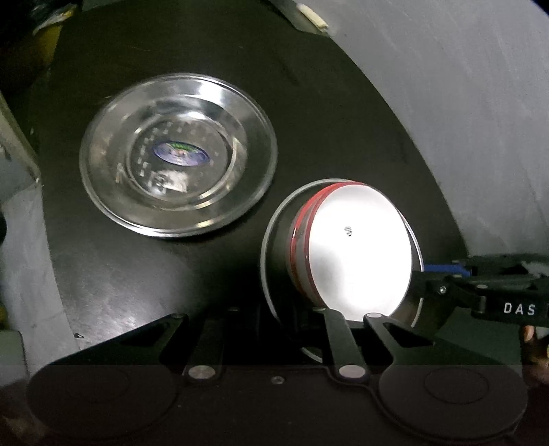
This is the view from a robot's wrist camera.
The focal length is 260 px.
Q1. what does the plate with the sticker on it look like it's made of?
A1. shiny metal

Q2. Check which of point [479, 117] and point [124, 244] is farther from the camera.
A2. point [479, 117]

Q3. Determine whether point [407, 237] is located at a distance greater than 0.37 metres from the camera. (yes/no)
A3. no

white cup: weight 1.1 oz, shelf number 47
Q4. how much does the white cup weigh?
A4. the white cup weighs 1.1 oz.

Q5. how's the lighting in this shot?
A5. fairly dim, with some reflections

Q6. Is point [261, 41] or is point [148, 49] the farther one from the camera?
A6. point [261, 41]

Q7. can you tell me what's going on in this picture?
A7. a gripper is reaching over a dark table where a white cup with a red rim is tipped over on one round metal dish, with another metal plate beside it.

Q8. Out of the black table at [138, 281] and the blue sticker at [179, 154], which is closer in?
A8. the black table

